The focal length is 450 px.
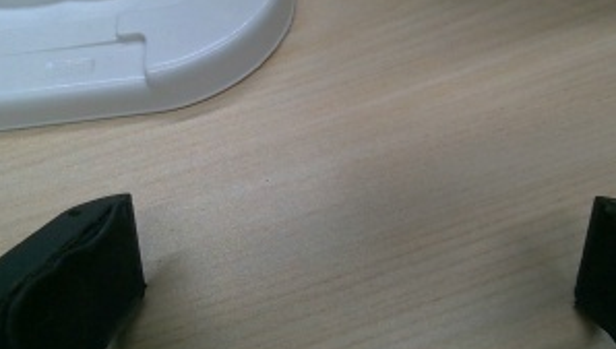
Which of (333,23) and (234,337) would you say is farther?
(333,23)

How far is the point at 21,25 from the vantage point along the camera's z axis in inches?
4.96

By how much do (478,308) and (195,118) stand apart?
0.084 meters

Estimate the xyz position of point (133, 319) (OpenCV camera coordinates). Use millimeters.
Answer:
(-38, 31, 97)

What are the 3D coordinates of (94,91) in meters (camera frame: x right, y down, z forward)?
(-0.053, -0.021, 0.114)

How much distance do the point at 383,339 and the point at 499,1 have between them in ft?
0.353

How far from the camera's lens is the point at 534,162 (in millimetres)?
112

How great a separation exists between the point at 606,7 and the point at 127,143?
0.478ft

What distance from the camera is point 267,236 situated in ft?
0.344

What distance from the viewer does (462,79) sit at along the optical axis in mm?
124

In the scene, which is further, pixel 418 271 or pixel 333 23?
pixel 333 23

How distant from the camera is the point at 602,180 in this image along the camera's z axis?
0.109 m

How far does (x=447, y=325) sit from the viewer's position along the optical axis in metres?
0.095

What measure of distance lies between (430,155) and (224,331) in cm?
6.5

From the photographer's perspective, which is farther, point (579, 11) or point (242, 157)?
point (579, 11)

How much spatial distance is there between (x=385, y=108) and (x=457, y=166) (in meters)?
0.024

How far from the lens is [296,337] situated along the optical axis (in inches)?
3.72

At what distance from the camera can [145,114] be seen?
121mm

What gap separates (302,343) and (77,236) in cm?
5.0

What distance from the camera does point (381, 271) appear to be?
0.329ft

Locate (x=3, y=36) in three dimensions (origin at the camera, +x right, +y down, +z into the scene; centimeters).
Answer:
(-8.3, -3.8, 12.4)
